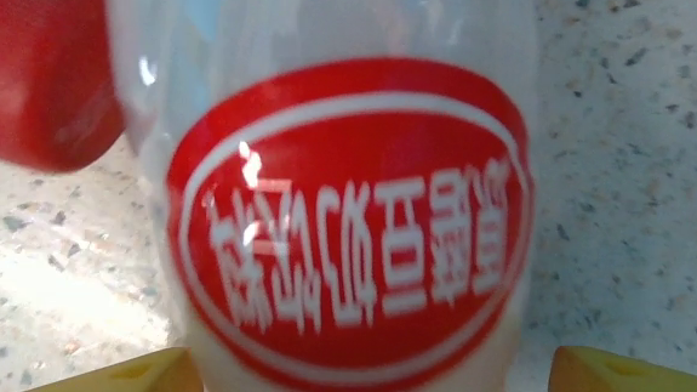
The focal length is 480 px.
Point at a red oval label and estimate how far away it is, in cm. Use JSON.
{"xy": [350, 197], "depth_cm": 4.4}
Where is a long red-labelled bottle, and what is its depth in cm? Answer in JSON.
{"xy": [326, 57], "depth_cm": 4.1}
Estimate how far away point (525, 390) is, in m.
0.11
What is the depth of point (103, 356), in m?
0.11
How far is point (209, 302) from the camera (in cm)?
5.0
